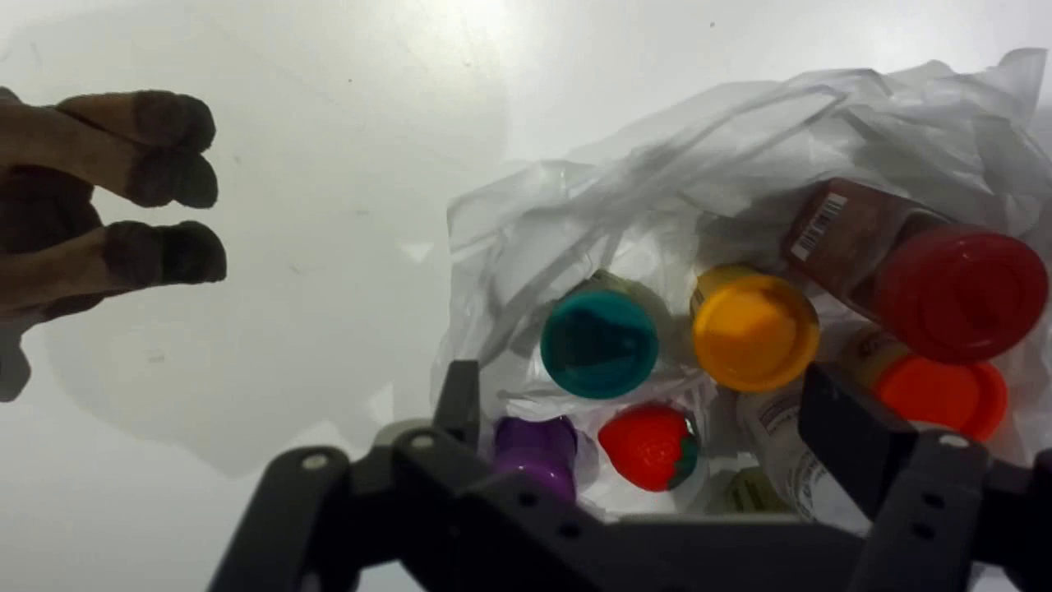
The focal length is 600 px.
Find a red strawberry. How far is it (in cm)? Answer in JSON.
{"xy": [649, 449], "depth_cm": 28.9}
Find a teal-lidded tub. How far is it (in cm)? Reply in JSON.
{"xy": [598, 346], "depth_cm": 26.1}
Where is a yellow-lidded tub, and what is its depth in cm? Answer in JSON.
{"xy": [757, 333], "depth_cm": 25.1}
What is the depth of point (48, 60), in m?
0.30
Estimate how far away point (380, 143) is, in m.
0.30
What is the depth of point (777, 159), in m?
0.26
